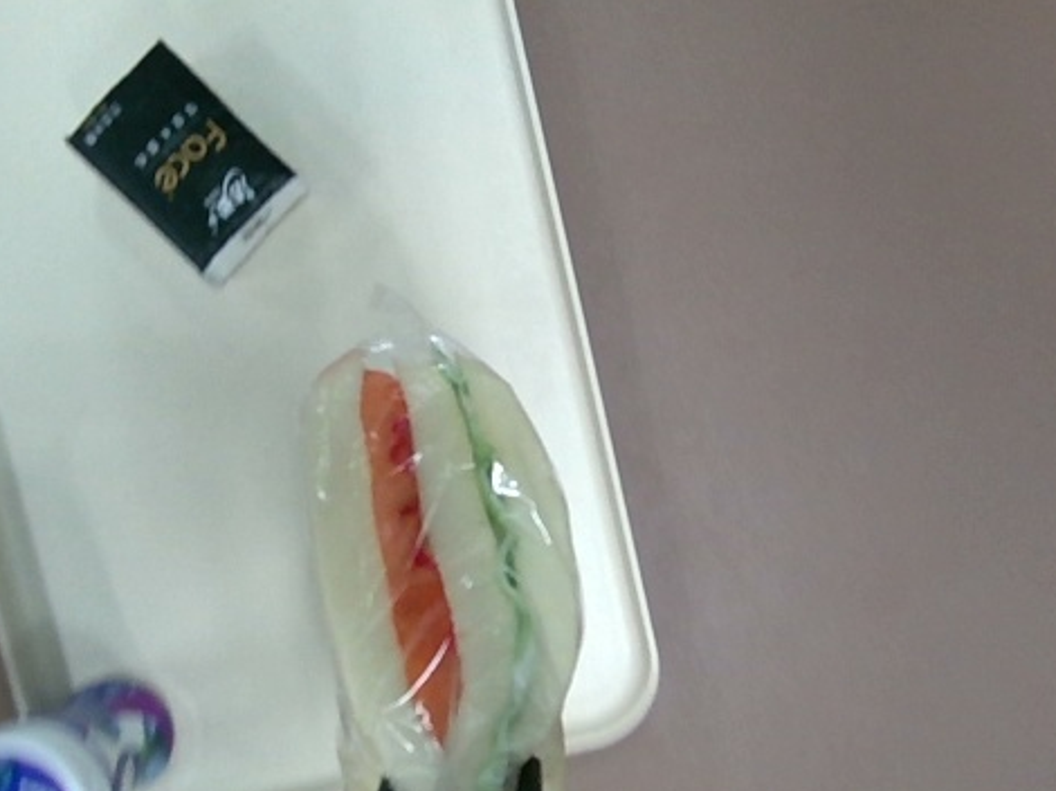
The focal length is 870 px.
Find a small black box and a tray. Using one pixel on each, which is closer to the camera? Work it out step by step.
Small black box: pixel (162, 138), depth ≈ 32.5 cm
Tray: pixel (117, 398), depth ≈ 36.1 cm
Comparison: 32.5 < 36.1
Closer to the camera: small black box
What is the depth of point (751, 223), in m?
0.359
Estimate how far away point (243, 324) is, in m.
0.359
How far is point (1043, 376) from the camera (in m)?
0.366
